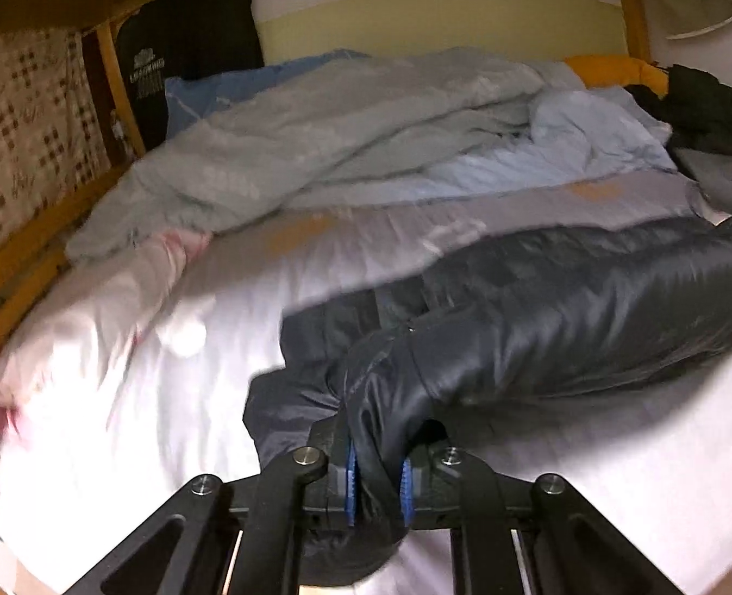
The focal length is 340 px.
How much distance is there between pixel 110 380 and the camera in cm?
35.0

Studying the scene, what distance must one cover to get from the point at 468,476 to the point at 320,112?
0.736 m

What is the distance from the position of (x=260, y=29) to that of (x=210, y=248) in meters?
0.796

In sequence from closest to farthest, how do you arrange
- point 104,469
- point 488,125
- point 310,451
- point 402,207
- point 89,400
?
point 310,451 → point 104,469 → point 89,400 → point 402,207 → point 488,125

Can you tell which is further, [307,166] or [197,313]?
[307,166]

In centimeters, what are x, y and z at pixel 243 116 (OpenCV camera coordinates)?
(-29.1, -43.1, 67.9)

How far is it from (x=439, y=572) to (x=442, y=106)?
0.785 m

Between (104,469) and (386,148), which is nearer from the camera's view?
(104,469)

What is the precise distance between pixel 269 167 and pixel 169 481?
59.3 cm

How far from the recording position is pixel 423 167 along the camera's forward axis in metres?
0.650

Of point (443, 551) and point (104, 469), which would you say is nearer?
point (443, 551)

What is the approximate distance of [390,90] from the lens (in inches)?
25.67

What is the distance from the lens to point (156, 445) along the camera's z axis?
0.267 metres

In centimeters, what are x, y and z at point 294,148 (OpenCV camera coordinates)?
(-14.7, -30.6, 63.3)

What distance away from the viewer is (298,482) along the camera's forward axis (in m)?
0.070

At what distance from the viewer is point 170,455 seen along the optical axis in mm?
258

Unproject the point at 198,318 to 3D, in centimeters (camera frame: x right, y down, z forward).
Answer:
(-24.4, 2.9, 44.7)

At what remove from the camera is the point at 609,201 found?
1.578 feet

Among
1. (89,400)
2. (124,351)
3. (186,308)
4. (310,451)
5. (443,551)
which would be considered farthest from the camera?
(186,308)

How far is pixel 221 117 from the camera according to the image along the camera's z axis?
69.1 centimetres

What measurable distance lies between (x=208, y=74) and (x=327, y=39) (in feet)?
1.346

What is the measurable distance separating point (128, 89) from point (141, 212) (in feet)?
2.134

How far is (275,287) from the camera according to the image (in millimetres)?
462
